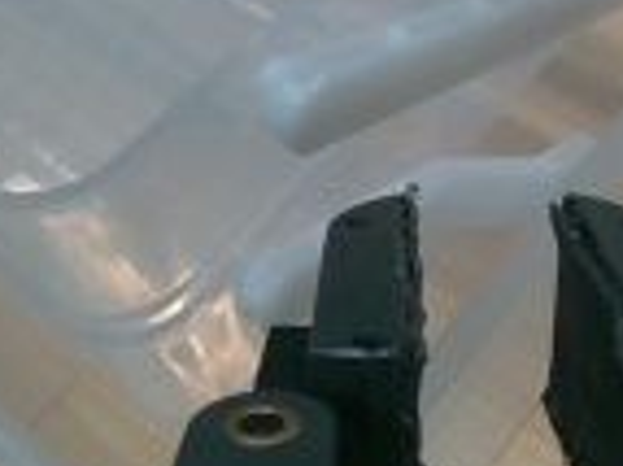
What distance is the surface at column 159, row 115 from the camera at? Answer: The estimated depth of the surface at column 159, row 115 from the camera is 27.4 cm.
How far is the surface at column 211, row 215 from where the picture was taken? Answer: The surface at column 211, row 215 sits 25.5 cm from the camera.
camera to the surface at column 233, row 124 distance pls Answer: The depth of the surface at column 233, row 124 is 26.8 cm.
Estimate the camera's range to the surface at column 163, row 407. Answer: Judging by eye, the surface at column 163, row 407 is 23.0 cm from the camera.
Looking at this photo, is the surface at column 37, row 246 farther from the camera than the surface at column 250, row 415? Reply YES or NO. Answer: YES
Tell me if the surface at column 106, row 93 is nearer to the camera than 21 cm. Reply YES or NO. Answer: NO
